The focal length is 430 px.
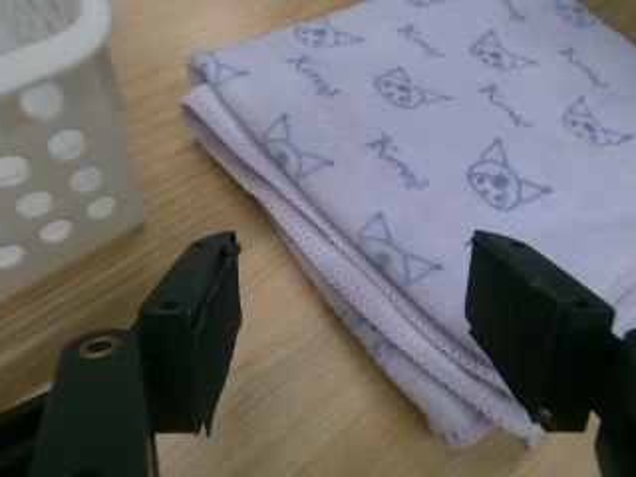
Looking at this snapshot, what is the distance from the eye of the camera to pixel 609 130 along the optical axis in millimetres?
184

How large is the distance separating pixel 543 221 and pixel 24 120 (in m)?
0.162

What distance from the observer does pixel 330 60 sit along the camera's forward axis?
183 mm

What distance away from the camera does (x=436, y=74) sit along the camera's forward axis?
0.187 meters

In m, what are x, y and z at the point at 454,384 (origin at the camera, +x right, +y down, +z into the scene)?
(0.040, 0.043, 0.126)

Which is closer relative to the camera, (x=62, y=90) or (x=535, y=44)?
(x=62, y=90)

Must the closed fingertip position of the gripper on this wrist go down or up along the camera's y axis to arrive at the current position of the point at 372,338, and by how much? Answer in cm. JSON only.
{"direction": "down", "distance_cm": 2.5}

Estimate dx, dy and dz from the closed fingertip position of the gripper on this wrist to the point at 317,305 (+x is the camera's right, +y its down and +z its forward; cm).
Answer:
(-0.8, 1.6, 4.1)

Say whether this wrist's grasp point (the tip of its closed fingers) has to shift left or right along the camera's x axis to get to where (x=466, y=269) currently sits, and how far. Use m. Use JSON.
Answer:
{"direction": "right", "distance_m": 0.041}

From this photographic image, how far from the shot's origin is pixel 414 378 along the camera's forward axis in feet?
0.436

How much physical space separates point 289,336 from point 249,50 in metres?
0.117

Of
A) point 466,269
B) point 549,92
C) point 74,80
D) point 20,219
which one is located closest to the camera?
point 74,80

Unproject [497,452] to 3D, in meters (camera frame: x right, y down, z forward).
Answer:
(0.056, 0.067, 0.136)

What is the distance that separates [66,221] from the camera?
13.2cm

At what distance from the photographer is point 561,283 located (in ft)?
0.245

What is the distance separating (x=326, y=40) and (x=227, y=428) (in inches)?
6.39

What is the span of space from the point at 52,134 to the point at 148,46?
0.132 m

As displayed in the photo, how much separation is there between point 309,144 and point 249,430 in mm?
99

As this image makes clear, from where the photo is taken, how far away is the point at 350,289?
5.72 inches

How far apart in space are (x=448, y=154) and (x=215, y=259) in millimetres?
112

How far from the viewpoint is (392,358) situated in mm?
137

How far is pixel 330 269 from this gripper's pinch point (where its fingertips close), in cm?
3.6

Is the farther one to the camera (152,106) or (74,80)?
(152,106)

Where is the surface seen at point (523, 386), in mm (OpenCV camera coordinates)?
(38, 27, 79)

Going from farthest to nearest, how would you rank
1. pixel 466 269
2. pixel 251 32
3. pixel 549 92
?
pixel 251 32, pixel 549 92, pixel 466 269

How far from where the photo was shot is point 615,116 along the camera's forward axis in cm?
18.9

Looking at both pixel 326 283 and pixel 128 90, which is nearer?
pixel 326 283
